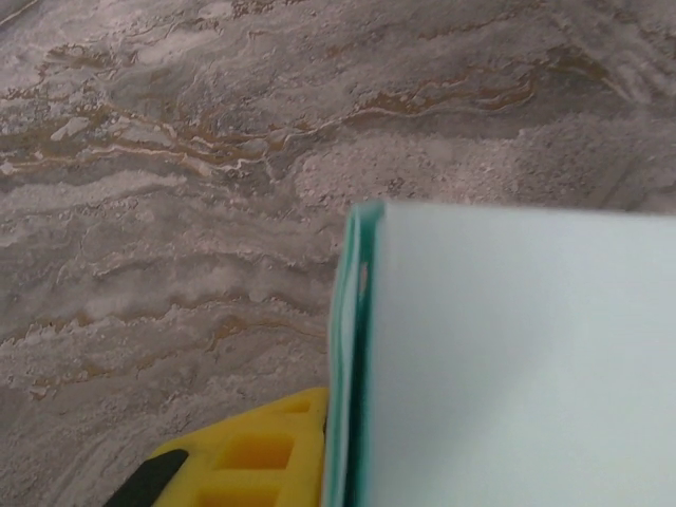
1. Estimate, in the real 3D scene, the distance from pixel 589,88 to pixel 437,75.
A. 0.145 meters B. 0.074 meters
B. 0.074 meters
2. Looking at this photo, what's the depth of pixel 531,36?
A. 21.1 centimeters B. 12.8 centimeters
A. 21.1 centimeters
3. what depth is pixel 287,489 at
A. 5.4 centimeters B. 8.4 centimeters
A. 5.4 centimeters
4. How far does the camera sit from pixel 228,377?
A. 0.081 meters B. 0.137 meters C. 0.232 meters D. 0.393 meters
B. 0.137 meters
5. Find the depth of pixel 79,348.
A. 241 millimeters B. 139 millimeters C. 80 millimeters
B. 139 millimeters
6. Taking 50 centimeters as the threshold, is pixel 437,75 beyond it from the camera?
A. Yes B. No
B. No
